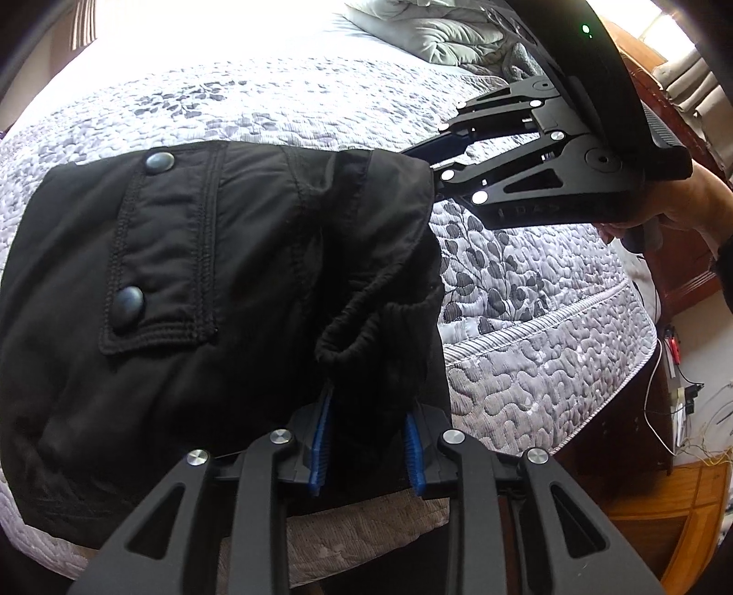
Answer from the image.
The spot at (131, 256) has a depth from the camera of 7.9 cm.
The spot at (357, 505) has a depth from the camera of 15.4 cm.
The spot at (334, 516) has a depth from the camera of 14.7 cm.
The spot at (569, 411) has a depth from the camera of 25.1 cm.
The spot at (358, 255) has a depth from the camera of 11.2 cm.
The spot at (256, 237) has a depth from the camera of 9.2 cm.
